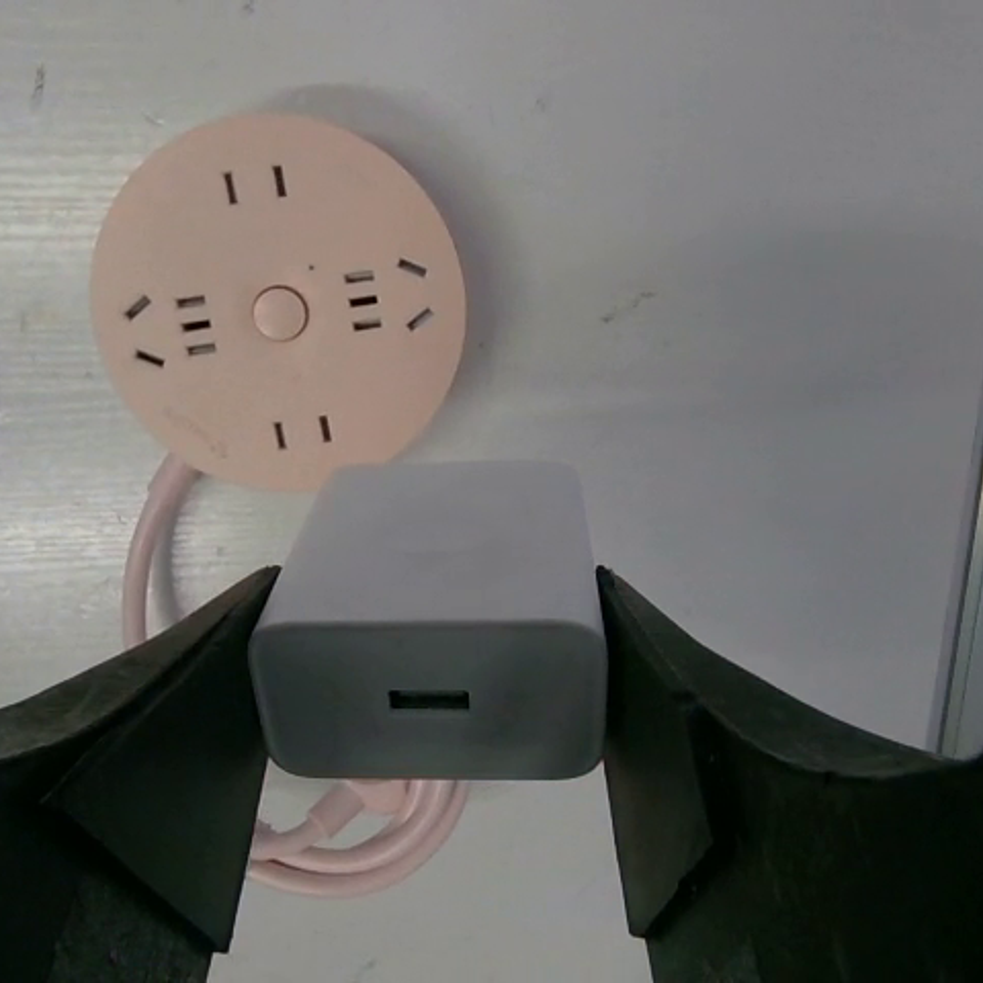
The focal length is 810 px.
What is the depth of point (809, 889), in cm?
5.6
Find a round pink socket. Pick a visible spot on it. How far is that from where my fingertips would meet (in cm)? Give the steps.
Where the fingertips would meet: at (436, 587), depth ≈ 14.9 cm
Round pink socket: at (277, 295), depth ≈ 21.3 cm
Ahead = object depth − fingertip depth = 21.3 − 14.9 = 6.4 cm
Right of the fingertips ≈ -4.4 cm
Down from the fingertips ≈ -6.9 cm
Total distance = √(ahead² + right² + down²) = √(6.4² + (-4.4)² + (-6.9)²) = 10.4 cm
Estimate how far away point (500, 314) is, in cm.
24.7
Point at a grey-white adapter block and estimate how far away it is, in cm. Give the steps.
Location: (429, 644)
Edges: (261, 621), (601, 621)
Apparent size = 601 − 261 = 340 px
Physical size ≈ 4.9 cm
Depth = focal length × physical size / apparent size = 810 × 4.9 / 340 = 11.7 cm
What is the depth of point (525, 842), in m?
0.30
